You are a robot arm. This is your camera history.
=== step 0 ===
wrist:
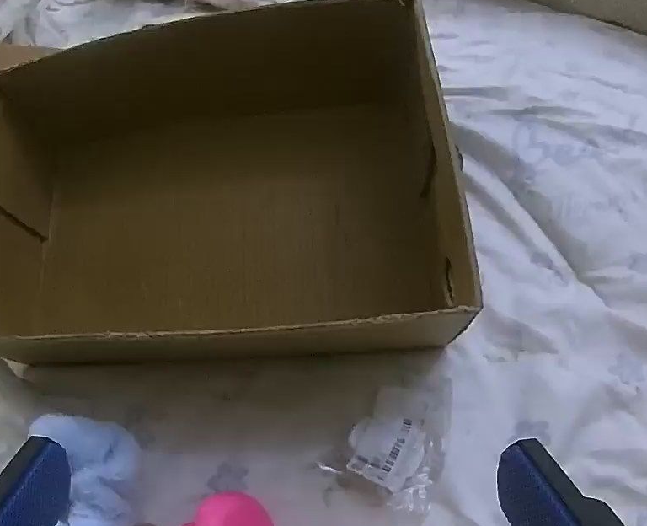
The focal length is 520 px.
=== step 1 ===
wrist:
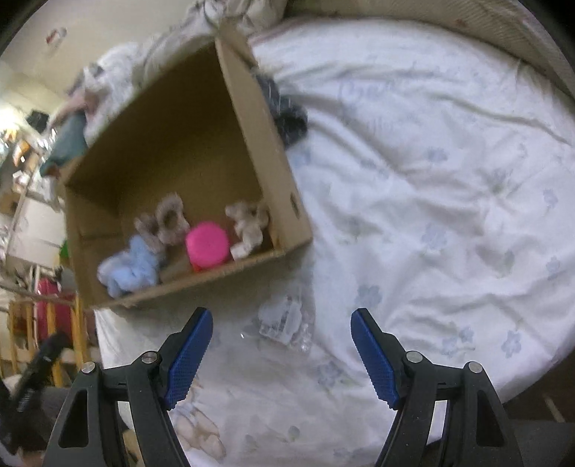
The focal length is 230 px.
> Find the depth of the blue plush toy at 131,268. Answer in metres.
0.223 m
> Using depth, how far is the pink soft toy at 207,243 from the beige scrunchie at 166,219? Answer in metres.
0.093 m
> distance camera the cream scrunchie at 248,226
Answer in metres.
0.194 m
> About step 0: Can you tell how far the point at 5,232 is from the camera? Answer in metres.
0.302 m
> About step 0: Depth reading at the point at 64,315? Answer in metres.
0.326 m
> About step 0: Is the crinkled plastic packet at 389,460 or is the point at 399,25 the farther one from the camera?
The point at 399,25
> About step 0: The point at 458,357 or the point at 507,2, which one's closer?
The point at 458,357
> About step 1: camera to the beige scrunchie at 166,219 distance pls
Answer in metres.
0.260 m
